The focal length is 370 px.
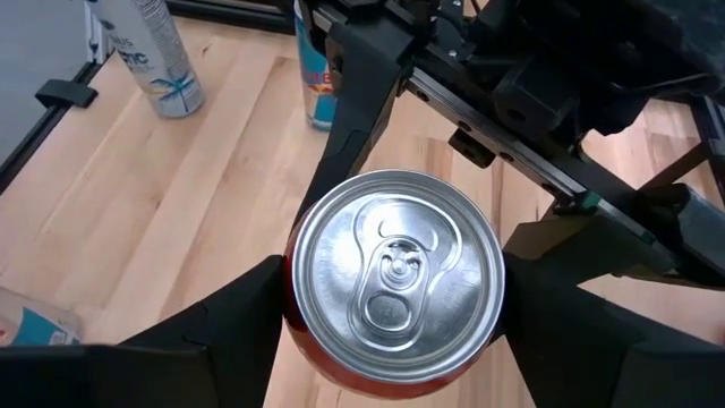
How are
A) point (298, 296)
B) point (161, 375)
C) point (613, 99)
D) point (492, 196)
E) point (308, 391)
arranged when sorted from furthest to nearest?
point (492, 196) > point (308, 391) > point (613, 99) > point (298, 296) > point (161, 375)

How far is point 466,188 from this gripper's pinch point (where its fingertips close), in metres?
0.292

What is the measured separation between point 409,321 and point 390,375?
0.013 m

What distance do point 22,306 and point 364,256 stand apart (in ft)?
0.903

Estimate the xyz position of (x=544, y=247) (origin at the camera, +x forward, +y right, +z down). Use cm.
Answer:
(14.1, 7.1, 1.6)

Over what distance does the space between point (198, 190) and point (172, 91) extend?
107mm

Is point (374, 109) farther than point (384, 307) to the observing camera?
Yes

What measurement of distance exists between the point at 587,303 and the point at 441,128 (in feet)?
1.190

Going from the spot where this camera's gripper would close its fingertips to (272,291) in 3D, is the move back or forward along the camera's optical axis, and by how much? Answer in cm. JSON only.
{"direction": "back", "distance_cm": 2.1}

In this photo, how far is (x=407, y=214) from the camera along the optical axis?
0.100 metres

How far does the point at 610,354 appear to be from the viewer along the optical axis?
0.204 feet

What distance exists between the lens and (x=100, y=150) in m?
0.380

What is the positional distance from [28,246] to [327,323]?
0.372m

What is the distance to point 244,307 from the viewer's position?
0.074 metres

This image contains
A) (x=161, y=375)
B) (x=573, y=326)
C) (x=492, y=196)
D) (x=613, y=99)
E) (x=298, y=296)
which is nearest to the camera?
(x=161, y=375)

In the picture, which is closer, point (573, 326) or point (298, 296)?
point (573, 326)

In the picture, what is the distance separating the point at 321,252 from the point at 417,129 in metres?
0.342

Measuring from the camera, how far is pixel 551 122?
119mm

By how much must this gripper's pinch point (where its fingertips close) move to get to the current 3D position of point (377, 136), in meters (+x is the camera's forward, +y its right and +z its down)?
(0.034, -0.004, -0.045)

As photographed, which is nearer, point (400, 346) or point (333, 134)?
point (400, 346)

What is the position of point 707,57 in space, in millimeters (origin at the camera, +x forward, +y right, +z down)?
(91, 86, -37)

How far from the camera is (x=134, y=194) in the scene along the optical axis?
357mm

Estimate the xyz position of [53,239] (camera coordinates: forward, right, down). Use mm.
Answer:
(331, -277, 30)

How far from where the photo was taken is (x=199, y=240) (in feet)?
1.109

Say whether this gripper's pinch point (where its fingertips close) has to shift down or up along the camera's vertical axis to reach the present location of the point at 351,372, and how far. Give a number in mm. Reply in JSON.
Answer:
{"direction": "down", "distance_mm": 20}

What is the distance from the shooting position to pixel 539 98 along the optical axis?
0.381 feet

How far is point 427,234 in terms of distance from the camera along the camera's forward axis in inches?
3.87
